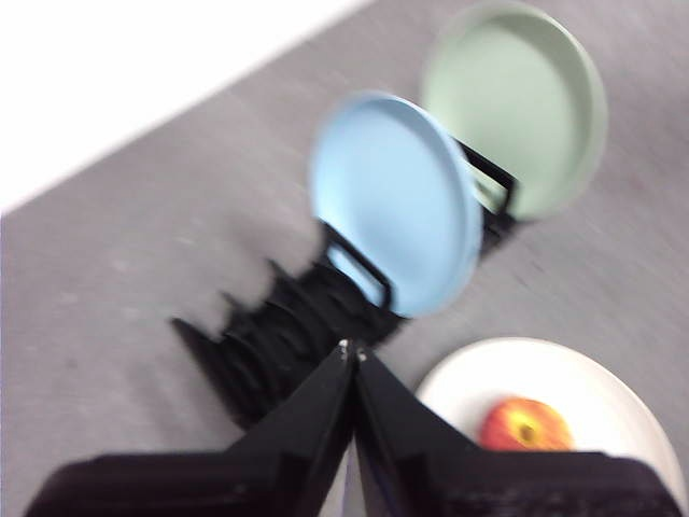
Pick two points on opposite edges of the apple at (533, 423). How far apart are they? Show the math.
Actual size ~ 6.0 cm
Opposite edges: (483, 422), (568, 425)
Size in pixels = sqrt((568 - 483)**2 + (425 - 422)**2) = 85 px
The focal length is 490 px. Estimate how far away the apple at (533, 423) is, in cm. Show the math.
Depth = focal length * actual size / size in pixels = 490 * 6.0 / 85 = 34.6 cm
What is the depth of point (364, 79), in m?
0.723
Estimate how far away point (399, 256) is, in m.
0.479
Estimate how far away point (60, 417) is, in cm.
48.8
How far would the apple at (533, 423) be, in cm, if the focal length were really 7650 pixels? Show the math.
Depth = focal length * actual size / size in pixels = 7650 * 6.0 / 85 = 540.0 cm
